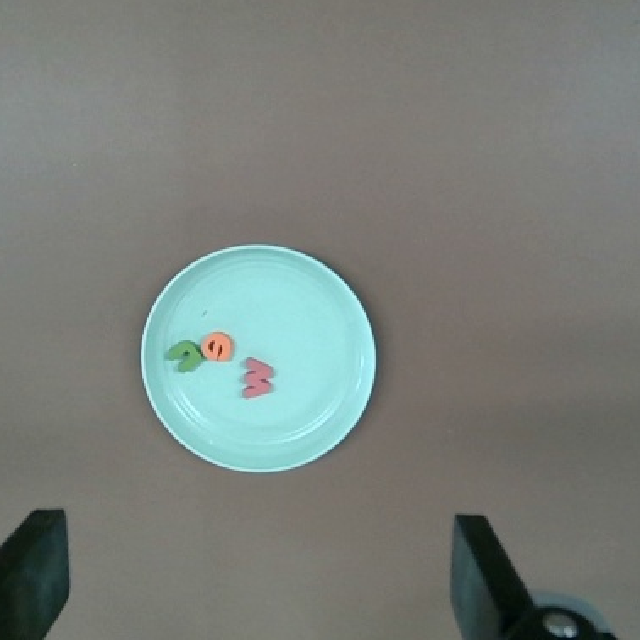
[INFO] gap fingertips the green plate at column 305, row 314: 40.4 centimeters
